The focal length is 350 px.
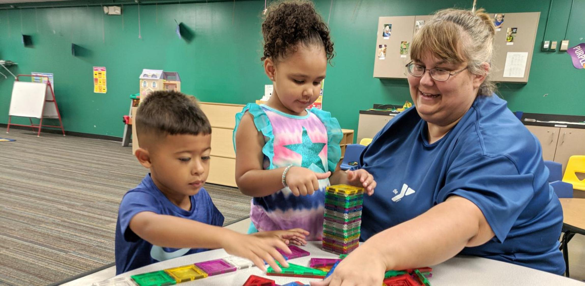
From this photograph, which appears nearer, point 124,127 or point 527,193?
point 527,193

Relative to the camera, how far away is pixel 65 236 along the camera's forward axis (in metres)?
2.87

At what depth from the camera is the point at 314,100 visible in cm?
121

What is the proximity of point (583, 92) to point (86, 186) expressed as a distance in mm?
6497

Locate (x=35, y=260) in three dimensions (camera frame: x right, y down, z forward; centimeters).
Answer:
(-180, 83, 244)

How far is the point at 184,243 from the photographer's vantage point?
2.61 ft

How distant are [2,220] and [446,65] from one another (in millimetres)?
3813

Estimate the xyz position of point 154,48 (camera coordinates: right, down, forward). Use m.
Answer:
(-2.94, -2.02, 7.39)

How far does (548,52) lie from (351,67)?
2.68m

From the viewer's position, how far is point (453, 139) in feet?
3.33

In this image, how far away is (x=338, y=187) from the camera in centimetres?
98

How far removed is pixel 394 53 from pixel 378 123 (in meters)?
1.05

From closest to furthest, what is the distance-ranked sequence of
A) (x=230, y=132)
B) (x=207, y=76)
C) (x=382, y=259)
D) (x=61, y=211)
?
(x=382, y=259)
(x=61, y=211)
(x=230, y=132)
(x=207, y=76)

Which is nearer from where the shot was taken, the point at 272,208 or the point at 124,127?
the point at 272,208

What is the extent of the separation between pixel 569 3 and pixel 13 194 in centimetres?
705

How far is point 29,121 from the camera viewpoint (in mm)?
8992

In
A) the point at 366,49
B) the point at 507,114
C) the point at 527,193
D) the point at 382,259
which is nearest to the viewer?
the point at 382,259

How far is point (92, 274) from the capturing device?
99 centimetres

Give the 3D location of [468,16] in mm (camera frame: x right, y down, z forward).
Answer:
(523, -376, 1030)

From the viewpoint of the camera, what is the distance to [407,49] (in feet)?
16.1

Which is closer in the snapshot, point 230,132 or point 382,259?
point 382,259

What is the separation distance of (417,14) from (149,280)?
17.7ft

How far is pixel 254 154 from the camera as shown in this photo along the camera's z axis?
1110mm
